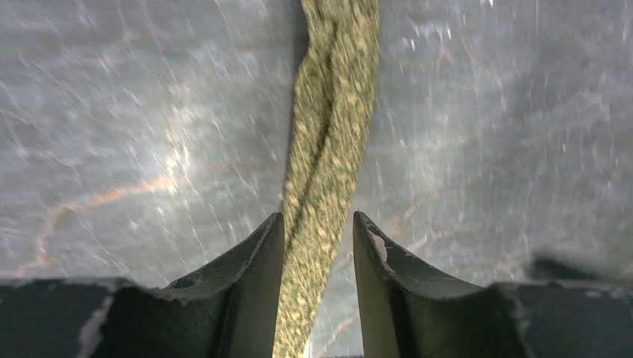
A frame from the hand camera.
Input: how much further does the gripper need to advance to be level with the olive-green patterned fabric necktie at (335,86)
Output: 10.9 cm in the pointing direction.
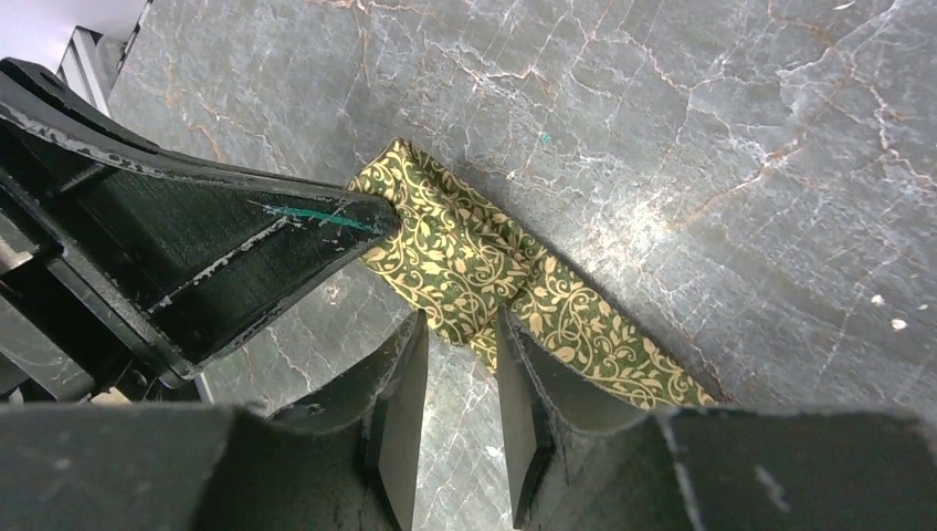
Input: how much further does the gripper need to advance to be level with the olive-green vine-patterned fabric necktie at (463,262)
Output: 2.2 cm in the pointing direction.
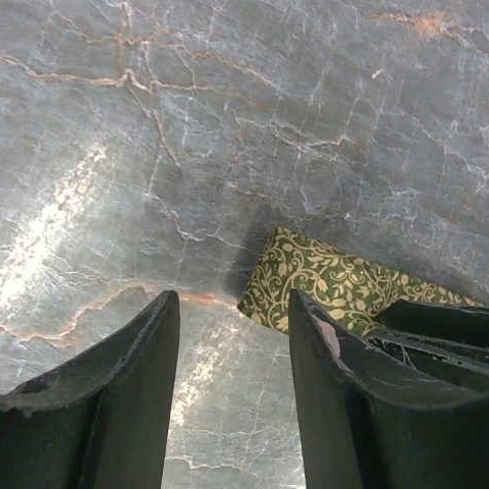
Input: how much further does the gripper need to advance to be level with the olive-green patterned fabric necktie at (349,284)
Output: 2.4 cm in the pointing direction.
